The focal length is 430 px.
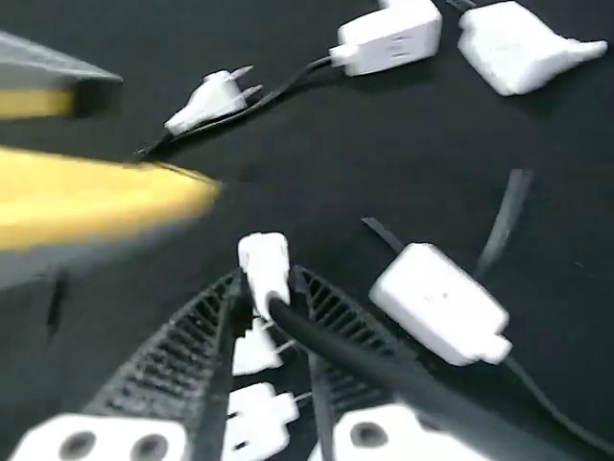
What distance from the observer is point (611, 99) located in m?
0.253

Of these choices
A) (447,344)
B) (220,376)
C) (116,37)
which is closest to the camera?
(220,376)

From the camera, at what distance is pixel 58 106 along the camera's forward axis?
0.429 feet

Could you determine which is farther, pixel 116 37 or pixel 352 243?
pixel 116 37

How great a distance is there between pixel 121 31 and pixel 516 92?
0.262 metres

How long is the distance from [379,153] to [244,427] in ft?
0.516

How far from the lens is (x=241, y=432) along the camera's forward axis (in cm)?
17.7

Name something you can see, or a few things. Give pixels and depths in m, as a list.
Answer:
- plug (261, 257): 0.122 m
- socket (439, 303): 0.180 m
- tabletop (404, 162): 0.244 m

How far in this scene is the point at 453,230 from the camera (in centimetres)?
22.6

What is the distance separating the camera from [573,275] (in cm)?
21.1

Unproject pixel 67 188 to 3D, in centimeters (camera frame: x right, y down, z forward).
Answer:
(-4.8, -0.7, 9.0)

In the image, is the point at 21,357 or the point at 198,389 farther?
the point at 21,357

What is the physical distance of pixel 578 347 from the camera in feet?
0.647

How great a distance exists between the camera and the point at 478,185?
235 mm

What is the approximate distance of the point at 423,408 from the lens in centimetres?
7.9

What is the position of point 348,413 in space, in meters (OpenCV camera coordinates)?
(0.009, 0.034, 0.080)

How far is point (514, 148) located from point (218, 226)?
0.169m

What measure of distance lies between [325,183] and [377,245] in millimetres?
46
